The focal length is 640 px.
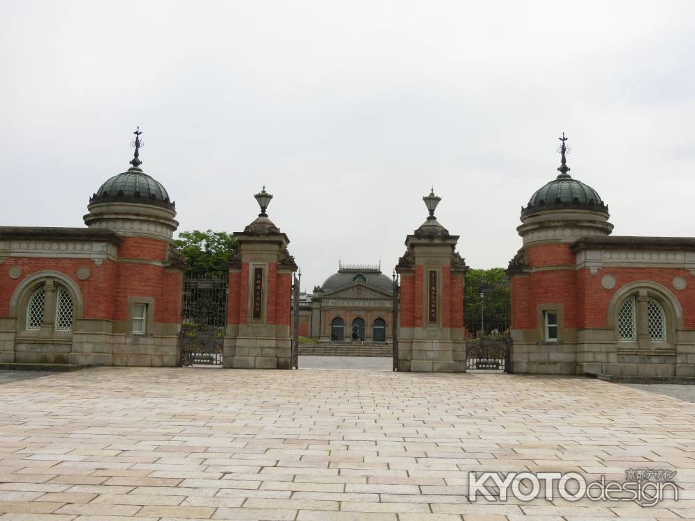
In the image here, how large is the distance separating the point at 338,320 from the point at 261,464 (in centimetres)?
6182

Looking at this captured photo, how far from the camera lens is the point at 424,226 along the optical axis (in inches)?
781

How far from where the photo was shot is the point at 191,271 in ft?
130

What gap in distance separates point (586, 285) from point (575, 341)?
5.75 feet

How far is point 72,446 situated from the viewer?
23.0 feet

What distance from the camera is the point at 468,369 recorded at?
2059 centimetres

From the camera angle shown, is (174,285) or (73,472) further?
(174,285)

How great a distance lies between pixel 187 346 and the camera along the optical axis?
20.2 metres

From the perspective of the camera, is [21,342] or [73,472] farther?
[21,342]

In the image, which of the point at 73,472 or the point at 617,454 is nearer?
the point at 73,472

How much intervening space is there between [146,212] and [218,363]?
5.30 metres

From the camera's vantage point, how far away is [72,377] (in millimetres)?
15414

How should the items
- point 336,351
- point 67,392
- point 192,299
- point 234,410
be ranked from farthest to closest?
point 336,351
point 192,299
point 67,392
point 234,410

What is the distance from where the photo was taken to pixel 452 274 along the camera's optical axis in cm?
1961

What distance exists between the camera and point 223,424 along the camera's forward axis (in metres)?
8.67

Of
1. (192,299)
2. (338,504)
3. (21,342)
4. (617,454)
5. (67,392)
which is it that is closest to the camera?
(338,504)

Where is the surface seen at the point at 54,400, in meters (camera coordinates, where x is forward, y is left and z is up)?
(10.88, 5.00, -2.39)

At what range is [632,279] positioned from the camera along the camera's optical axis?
18.5 meters

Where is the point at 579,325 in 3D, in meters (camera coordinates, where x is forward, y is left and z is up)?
(18.86, -6.86, -1.92)

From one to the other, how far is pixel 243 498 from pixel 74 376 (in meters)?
12.1

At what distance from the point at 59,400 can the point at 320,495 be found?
738cm

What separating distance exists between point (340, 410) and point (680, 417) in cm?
533

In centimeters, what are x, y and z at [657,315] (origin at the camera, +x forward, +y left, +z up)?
(1875, -914, -163)
